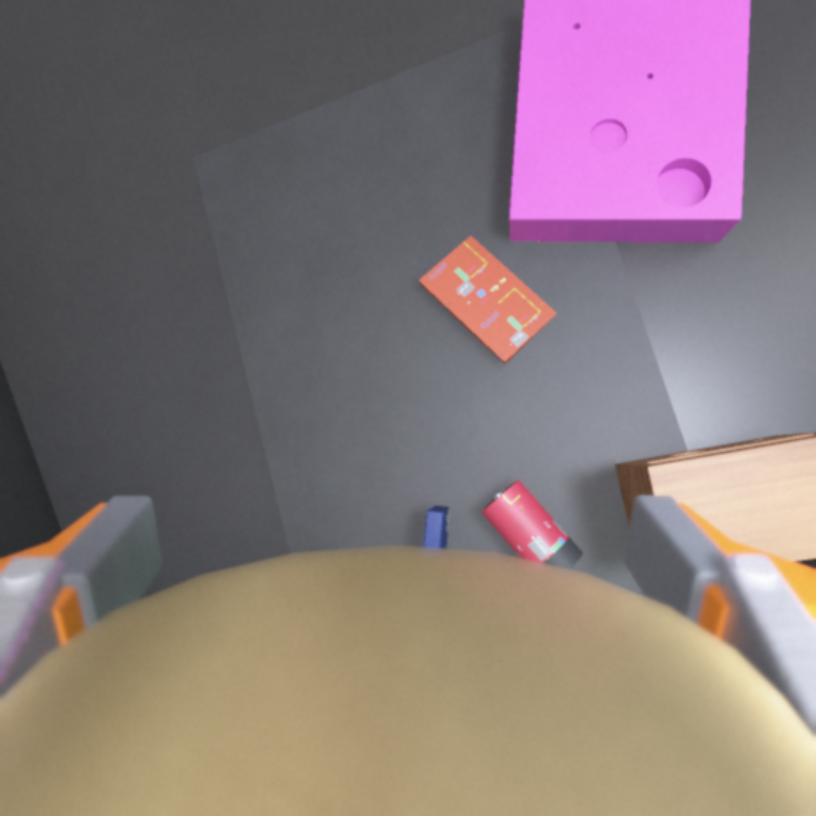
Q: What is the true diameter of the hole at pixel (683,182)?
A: 3.2 cm
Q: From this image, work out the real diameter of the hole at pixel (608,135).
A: 2.3 cm
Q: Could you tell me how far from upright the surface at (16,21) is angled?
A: 90°
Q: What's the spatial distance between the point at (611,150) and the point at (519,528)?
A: 24.7 cm
